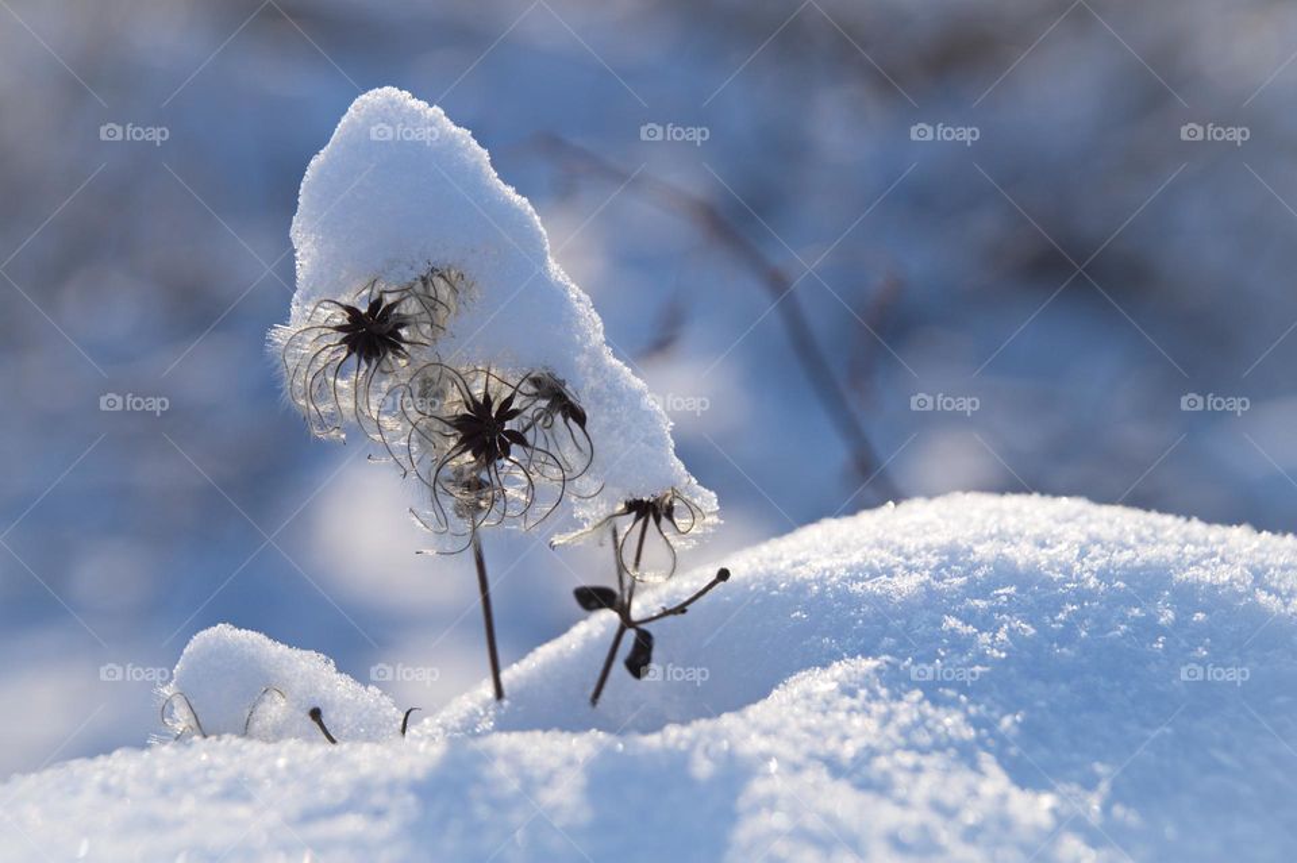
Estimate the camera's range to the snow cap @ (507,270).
Approximately 287 millimetres.
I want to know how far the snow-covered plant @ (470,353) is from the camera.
Approximately 285 millimetres.
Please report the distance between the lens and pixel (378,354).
Approximately 283 millimetres.
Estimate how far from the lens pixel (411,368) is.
Approximately 287 millimetres.
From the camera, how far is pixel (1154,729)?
Approximately 250 millimetres.
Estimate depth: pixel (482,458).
Approximately 285 millimetres.
